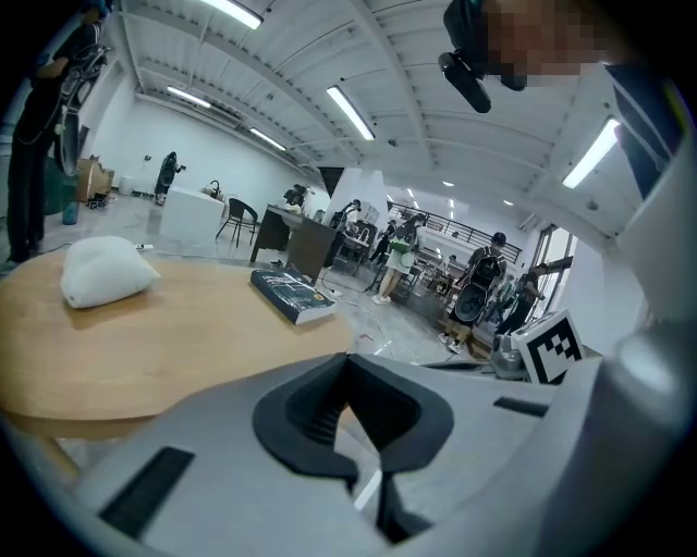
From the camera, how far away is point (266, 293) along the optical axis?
1.528 ft

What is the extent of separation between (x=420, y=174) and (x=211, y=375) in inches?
159.68

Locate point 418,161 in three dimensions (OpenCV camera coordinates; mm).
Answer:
(1507, -2398, 2919)

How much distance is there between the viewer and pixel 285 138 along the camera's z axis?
3.528 meters

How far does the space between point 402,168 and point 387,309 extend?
10.020 ft

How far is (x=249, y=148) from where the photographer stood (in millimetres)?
3479

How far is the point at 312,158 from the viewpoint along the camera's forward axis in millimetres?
4135

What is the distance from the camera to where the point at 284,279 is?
0.547m

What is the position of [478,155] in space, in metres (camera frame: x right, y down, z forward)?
(2.142, -1.960, 1.898)

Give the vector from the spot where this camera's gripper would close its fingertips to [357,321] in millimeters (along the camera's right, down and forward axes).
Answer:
(98, 425, 1528)

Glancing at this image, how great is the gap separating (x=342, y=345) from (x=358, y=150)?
4.569 metres

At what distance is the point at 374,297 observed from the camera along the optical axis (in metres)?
2.673

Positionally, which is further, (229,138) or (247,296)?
(229,138)

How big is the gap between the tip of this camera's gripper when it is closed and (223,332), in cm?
30.1

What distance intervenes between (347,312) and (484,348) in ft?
7.466

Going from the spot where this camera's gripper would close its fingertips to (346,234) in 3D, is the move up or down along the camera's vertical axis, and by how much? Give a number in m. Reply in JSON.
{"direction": "up", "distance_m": 0.913}

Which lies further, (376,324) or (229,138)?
(229,138)

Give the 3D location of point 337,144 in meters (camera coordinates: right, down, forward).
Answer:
(-0.249, -3.179, 3.379)

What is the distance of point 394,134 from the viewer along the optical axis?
95.91 inches

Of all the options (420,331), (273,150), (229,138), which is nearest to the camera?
(420,331)

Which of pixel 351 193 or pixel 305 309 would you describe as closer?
pixel 305 309

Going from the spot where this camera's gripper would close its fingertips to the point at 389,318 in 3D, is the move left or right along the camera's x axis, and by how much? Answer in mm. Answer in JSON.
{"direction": "right", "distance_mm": 551}

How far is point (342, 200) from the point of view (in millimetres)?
4104

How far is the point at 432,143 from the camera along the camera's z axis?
222.5 centimetres

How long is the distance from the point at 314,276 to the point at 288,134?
4387 millimetres

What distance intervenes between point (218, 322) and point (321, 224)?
54.49 inches

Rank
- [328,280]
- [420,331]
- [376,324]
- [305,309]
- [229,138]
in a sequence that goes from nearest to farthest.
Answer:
[305,309] → [376,324] → [420,331] → [328,280] → [229,138]
